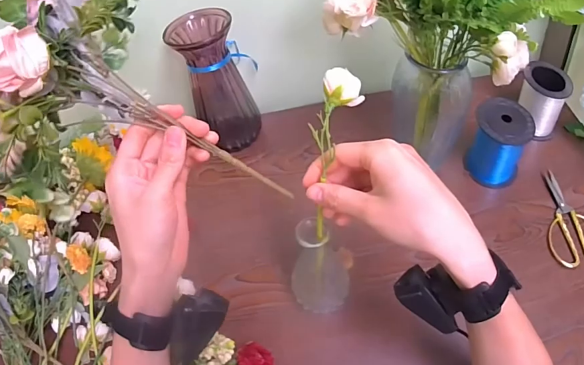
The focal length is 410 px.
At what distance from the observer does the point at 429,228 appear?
0.280 meters

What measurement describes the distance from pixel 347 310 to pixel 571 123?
0.515 meters

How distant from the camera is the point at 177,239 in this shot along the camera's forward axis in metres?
0.329

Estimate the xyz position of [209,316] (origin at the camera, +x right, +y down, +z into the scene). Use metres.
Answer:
(-0.069, 0.116, 0.337)

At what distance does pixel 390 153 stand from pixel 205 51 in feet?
1.087

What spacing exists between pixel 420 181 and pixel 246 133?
405mm

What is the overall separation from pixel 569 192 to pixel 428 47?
322 mm

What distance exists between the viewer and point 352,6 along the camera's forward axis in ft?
1.132

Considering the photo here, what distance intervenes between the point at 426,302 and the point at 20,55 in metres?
0.345

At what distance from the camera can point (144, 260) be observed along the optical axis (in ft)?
0.991

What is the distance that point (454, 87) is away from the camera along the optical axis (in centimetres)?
46.0

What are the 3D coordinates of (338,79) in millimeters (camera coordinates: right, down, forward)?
(39, -84, 328)

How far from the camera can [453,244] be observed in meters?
0.277

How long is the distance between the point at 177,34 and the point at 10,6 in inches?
13.49

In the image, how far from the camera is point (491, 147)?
1.738 feet

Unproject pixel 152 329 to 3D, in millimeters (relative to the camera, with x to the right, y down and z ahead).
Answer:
(-115, 125, 316)

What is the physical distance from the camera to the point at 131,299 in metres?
0.304

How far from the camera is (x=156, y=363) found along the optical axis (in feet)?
1.073
